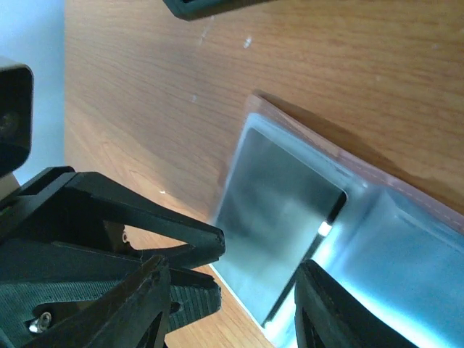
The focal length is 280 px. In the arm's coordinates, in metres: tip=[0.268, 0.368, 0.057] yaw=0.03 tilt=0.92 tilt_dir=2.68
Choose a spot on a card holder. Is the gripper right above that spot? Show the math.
Card holder: pixel (391, 246)
Going straight down, the gripper lands at: (300, 244)
Offset right in the image ≈ 0.034 m
Offset up in the image ≈ 0.008 m
Image right, in the arm's axes = (cos(yaw), sin(yaw)) = (cos(0.03), sin(0.03)) = (1.000, 0.030)
Image up, in the arm's axes = (-sin(yaw), cos(yaw)) = (-0.030, 1.000)
Move = offset right × image right + offset up × image up = 0.034 × (1.000, 0.030) + 0.008 × (-0.030, 1.000) = (0.034, 0.009) m
Goal = tip + move = (0.268, 0.368) + (0.034, 0.009) = (0.302, 0.377) m
Distance to move = √(0.034² + 0.009²) = 0.035 m
Lined up (within 0.02 m)? 0.035 ≥ 0.02, so no
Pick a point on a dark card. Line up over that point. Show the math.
Dark card: pixel (280, 192)
Going straight down, the gripper lands at: (300, 244)
Offset right in the image ≈ -0.011 m
Offset up in the image ≈ 0.020 m
Image right, in the arm's axes = (cos(yaw), sin(yaw)) = (cos(0.03), sin(0.03)) = (1.000, 0.030)
Image up, in the arm's axes = (-sin(yaw), cos(yaw)) = (-0.030, 1.000)
Move = offset right × image right + offset up × image up = -0.011 × (1.000, 0.030) + 0.020 × (-0.030, 1.000) = (-0.012, 0.020) m
Goal = tip + move = (0.268, 0.368) + (-0.012, 0.020) = (0.256, 0.388) m
Distance to move = √((-0.012)² + 0.020²) = 0.023 m
Lined up before moving (within 0.02 m)? 0.023 ≥ 0.02, so no
